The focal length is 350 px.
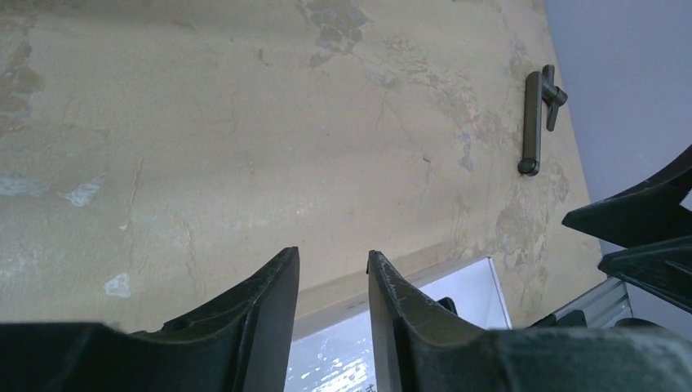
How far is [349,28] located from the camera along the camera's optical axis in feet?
1.332

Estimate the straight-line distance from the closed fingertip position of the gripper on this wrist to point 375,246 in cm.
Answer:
23.3

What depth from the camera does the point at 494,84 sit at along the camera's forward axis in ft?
1.825

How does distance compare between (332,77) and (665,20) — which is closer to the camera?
(332,77)

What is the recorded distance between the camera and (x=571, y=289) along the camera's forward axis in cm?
58.9

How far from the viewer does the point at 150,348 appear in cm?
4.0

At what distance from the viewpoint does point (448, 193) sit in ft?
1.490

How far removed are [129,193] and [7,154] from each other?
71mm

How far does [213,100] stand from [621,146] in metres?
0.721

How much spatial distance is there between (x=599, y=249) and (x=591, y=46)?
396 millimetres

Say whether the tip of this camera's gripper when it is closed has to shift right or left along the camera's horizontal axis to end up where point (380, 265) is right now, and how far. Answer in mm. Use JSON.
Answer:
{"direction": "right", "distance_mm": 18}

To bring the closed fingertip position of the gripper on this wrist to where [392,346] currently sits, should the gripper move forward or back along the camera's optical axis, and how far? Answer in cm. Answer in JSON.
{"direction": "back", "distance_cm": 7.2}

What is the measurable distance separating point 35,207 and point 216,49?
0.185m

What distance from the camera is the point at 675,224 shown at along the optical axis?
0.288 m

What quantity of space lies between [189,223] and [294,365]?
0.446 ft

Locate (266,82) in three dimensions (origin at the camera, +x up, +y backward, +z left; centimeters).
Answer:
(11.1, -33.6, 8.2)

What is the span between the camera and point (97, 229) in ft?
0.803

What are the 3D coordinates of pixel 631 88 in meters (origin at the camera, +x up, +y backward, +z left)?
(0.202, -0.633, -0.512)

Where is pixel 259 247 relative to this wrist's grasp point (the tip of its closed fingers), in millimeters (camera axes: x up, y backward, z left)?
(-18, -159, 73)

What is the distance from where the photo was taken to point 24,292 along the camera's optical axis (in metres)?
0.219

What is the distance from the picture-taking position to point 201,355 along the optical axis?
0.051m

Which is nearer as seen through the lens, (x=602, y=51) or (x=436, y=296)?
(x=436, y=296)

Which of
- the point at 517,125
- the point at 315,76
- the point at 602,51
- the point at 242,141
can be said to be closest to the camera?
the point at 242,141

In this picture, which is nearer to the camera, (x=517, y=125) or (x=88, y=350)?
(x=88, y=350)

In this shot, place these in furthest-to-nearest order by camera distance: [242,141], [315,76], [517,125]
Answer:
[517,125]
[315,76]
[242,141]

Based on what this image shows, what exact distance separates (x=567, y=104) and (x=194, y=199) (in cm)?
74.9

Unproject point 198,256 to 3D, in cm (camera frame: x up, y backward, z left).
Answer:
(-4.6, -27.8, 12.2)
